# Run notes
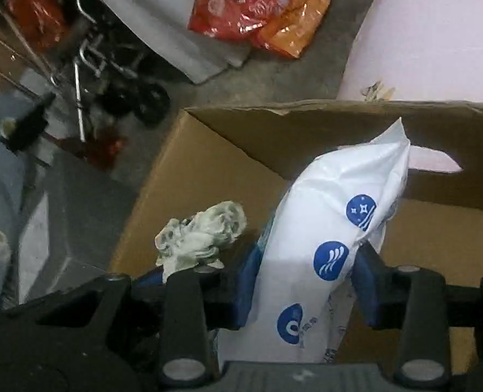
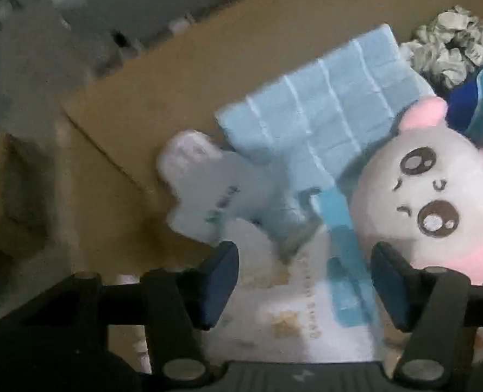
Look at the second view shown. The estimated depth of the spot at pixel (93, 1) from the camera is 86.8 centimeters.
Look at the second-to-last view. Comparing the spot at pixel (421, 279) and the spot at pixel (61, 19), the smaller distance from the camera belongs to the spot at pixel (421, 279).
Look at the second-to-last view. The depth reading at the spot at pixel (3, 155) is 209.5 centimeters.
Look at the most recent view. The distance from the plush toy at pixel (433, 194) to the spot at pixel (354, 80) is 10.7 centimeters.
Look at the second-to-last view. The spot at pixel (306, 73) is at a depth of 117.3 centimeters.
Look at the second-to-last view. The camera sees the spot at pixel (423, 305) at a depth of 7.5 centimeters.
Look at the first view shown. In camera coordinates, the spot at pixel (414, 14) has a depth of 34.2 centimeters.
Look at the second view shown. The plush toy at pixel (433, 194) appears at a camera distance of 19.3 centimeters.
